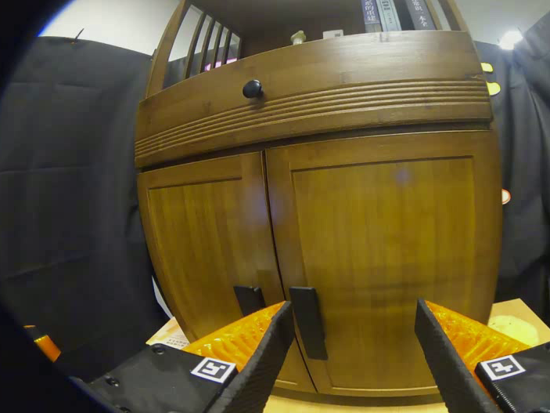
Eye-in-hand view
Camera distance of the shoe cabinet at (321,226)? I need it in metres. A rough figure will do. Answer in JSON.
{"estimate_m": 0.29}
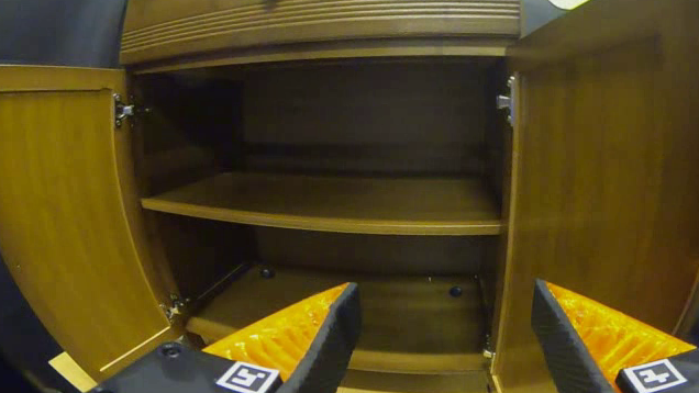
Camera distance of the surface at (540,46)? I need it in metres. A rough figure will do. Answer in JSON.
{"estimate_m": 0.23}
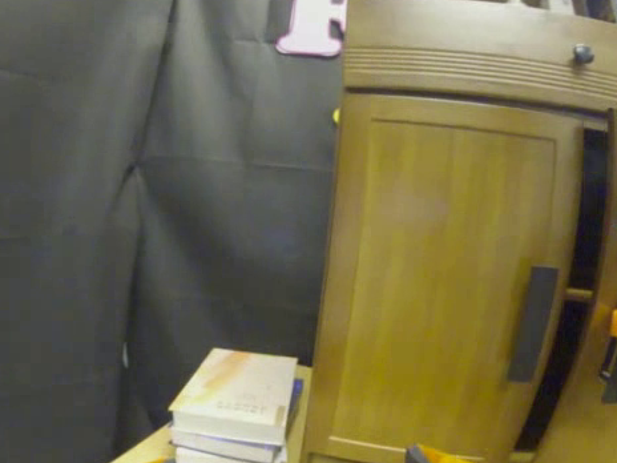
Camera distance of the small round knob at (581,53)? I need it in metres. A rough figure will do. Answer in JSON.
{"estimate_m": 0.40}
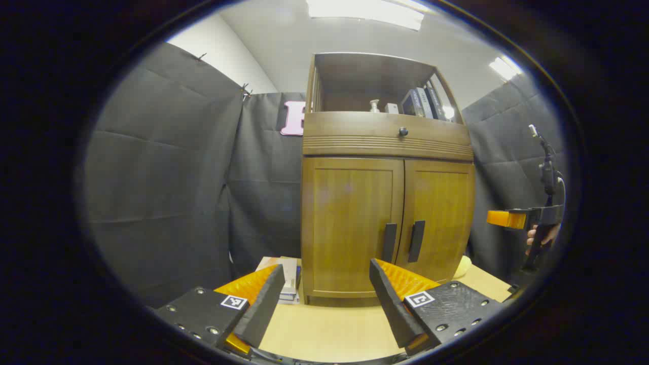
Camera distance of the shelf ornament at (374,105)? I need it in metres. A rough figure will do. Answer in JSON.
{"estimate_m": 0.68}
